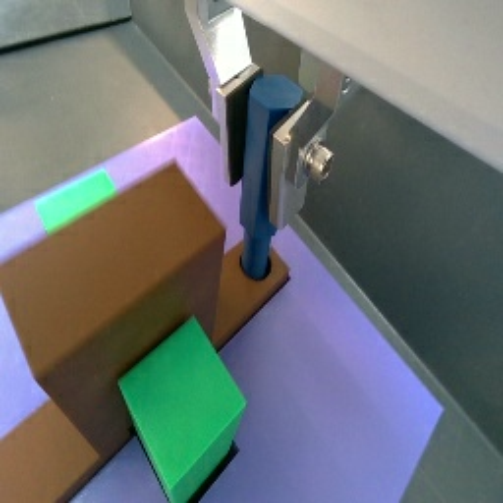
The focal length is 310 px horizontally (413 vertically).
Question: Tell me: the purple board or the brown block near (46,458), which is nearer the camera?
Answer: The brown block

